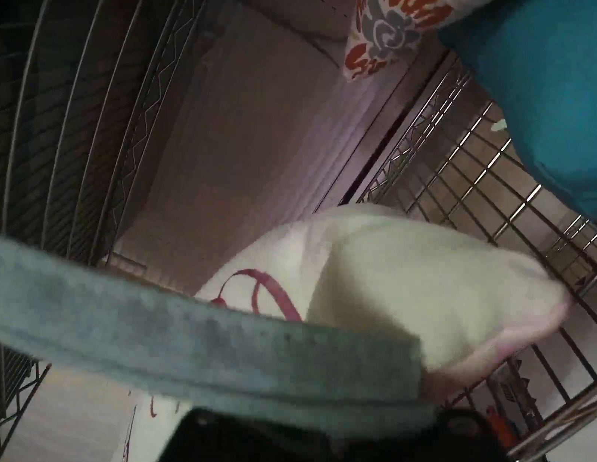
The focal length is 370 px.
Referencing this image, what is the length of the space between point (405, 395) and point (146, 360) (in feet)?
0.188

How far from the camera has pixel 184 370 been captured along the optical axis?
2.94 inches

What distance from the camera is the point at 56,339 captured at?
0.237 feet

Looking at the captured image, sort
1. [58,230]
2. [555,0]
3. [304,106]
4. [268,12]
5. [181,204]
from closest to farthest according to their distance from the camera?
1. [555,0]
2. [58,230]
3. [268,12]
4. [304,106]
5. [181,204]

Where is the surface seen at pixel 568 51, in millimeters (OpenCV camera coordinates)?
(129, -88, 150)

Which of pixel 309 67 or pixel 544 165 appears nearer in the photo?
pixel 544 165

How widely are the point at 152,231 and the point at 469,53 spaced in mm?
689

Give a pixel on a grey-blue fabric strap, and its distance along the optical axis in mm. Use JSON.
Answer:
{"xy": [149, 329], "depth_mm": 76}

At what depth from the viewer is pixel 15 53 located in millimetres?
205

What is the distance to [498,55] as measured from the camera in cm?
21.7

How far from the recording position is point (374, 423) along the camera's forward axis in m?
0.072

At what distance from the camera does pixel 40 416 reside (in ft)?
3.684

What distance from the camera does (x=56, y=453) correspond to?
4.114ft

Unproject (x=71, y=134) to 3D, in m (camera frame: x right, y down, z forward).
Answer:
(-0.222, -0.094, 0.346)

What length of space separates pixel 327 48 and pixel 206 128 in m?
0.258

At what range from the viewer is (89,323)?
0.074m

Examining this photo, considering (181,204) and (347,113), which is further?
(181,204)

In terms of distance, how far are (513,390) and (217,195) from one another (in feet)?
2.145
